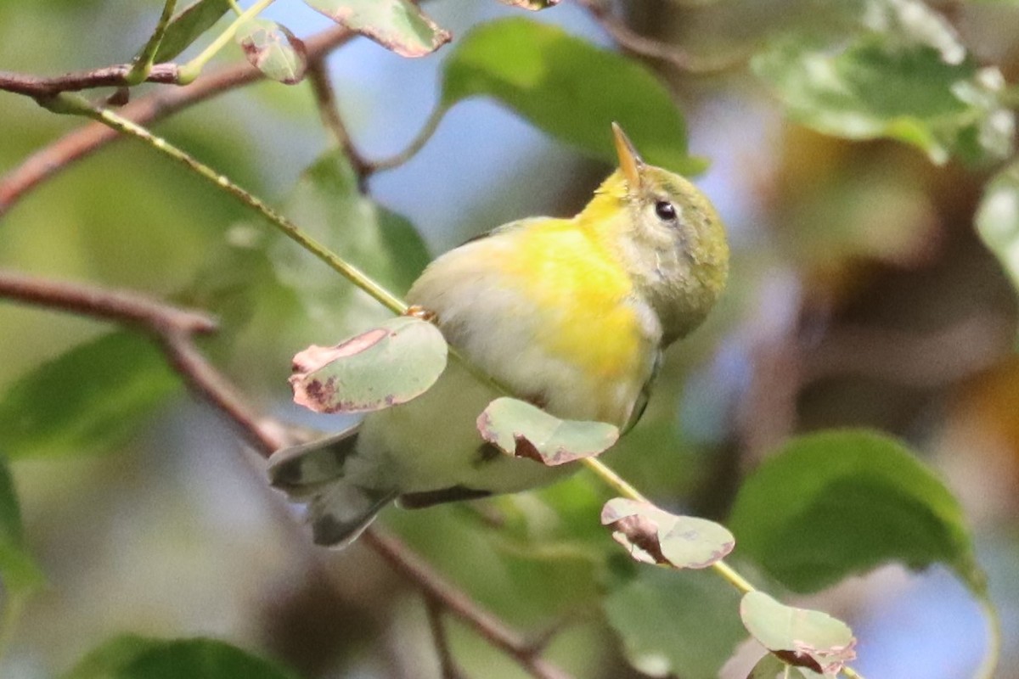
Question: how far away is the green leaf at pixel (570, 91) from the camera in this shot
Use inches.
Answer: 16.2 inches

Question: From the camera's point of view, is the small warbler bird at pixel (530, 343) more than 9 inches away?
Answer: yes

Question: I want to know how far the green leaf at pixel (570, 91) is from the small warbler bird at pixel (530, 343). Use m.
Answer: 0.055 metres

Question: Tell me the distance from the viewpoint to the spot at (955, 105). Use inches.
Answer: 15.5 inches

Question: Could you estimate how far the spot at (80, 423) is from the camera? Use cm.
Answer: 42.9 centimetres

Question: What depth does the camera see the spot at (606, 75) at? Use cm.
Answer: 40.8 centimetres

